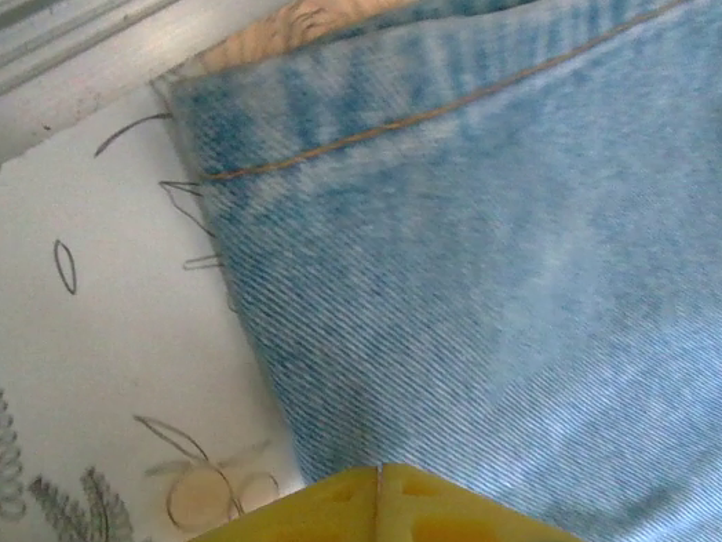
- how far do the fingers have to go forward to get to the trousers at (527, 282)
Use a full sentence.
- The forward distance from the fingertips along the gripper's pointing direction to the trousers at (527, 282) is 44 mm.
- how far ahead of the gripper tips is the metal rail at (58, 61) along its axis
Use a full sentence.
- Ignoring sideways offset, the metal rail at (58, 61) is ahead of the fingertips along the gripper's axis by 7 mm.
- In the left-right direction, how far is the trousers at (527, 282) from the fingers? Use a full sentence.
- I need to move sideways to line up with the trousers at (527, 282), and the move is 35 mm to the right.
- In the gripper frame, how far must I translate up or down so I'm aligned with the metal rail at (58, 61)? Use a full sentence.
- The up/down offset of the metal rail at (58, 61) from the tool axis, in the end effector's frame, is 69 mm up.
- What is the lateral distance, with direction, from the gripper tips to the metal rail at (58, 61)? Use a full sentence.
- The lateral move that lines the hand up with the metal rail at (58, 61) is 43 mm to the left.
